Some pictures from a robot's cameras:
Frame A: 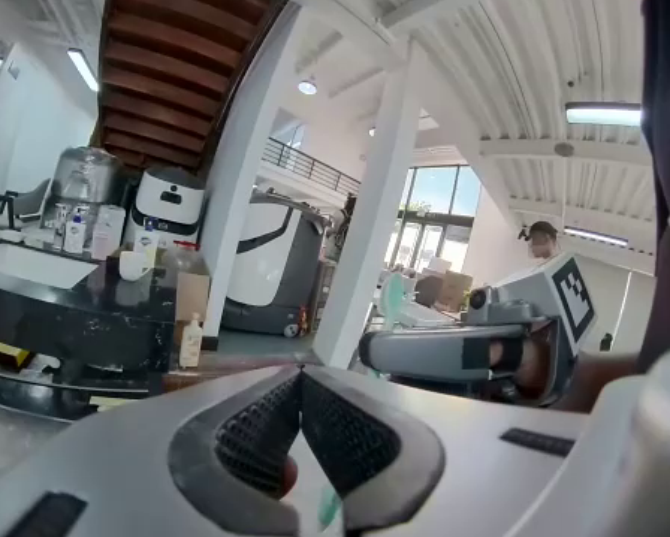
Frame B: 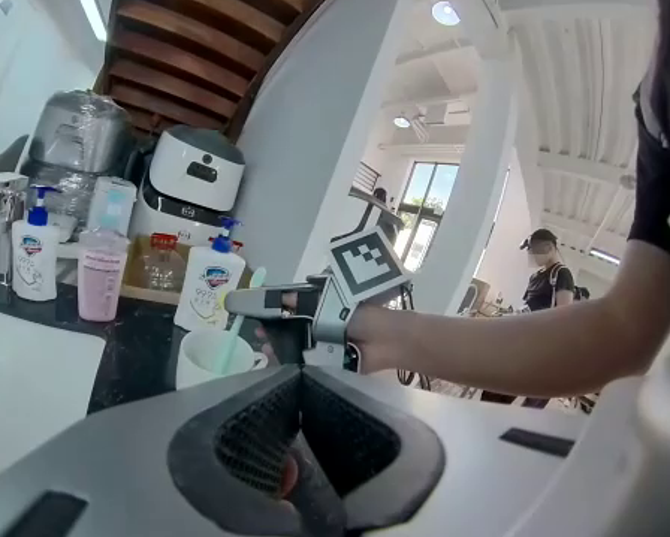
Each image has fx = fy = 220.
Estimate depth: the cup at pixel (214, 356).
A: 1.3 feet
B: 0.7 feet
B
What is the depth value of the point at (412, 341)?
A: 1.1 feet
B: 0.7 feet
B
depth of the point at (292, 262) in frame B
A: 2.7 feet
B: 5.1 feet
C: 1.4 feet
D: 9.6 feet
A
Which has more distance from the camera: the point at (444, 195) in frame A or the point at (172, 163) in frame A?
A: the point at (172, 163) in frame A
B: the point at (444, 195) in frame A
B
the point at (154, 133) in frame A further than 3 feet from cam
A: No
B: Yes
B
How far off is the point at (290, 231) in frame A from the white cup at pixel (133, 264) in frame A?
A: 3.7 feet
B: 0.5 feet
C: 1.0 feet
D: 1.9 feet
A
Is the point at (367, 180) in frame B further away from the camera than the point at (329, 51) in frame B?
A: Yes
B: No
A
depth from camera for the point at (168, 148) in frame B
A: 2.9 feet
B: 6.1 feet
A
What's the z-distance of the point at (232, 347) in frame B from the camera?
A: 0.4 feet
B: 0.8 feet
B
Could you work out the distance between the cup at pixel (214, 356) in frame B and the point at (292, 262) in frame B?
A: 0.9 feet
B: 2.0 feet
B
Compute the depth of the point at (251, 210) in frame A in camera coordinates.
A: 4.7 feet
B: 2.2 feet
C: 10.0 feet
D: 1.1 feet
A
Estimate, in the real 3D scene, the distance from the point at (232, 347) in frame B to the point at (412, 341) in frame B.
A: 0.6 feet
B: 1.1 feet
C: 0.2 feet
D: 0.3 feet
A
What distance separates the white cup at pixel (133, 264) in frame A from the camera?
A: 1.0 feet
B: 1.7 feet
B
